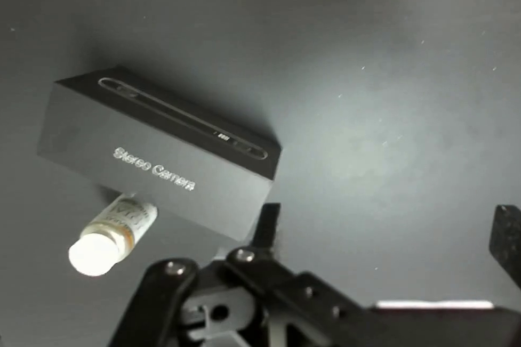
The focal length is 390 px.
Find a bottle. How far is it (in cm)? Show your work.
Pixel: (114, 233)
Opposite edges: (94, 217), (130, 252)
Span in the image = √((130 − 94)² + (252 − 217)²) = 50 px
Real span ≈ 5.2 cm
Distance = focal length × real span / span in the image = 390 × 5.2 / 50 = 40.6 cm
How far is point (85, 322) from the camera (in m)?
0.561
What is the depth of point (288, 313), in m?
0.088
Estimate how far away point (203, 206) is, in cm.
37.1
